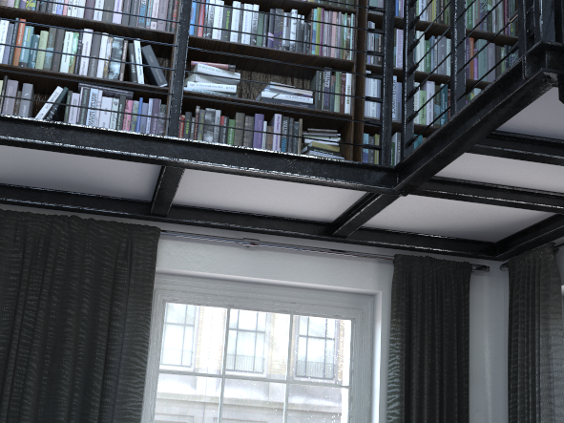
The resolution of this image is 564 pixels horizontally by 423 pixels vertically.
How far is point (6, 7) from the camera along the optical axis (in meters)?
3.86

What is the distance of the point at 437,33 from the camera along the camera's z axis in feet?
14.6

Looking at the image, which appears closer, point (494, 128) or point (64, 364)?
point (494, 128)

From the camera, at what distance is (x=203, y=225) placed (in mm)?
4080

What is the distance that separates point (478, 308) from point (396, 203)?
0.89 metres

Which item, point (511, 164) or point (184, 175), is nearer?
point (511, 164)

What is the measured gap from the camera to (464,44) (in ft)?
9.65

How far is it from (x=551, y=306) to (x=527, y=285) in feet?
0.71

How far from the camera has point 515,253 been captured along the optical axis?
4229 millimetres

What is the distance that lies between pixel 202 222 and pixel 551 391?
173 cm

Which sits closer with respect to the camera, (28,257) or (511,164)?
(511,164)

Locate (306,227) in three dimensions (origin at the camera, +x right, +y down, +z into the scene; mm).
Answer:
(122, 80, 4169)

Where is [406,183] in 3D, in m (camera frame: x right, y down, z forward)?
(0.48, -0.11, 3.26)

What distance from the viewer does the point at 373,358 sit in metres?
4.24

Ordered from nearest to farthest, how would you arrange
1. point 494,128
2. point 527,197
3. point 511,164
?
1. point 494,128
2. point 511,164
3. point 527,197

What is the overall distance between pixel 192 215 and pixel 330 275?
2.45 ft

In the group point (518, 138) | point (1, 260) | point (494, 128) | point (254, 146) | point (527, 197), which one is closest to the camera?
point (494, 128)

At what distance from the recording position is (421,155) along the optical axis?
3.16 m

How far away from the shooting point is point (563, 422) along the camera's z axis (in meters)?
3.59

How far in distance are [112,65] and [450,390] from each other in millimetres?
2222

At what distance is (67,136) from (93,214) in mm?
928

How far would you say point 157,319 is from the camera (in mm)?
4065

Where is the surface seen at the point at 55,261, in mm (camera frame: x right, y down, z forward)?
(-1023, 224, 3818)
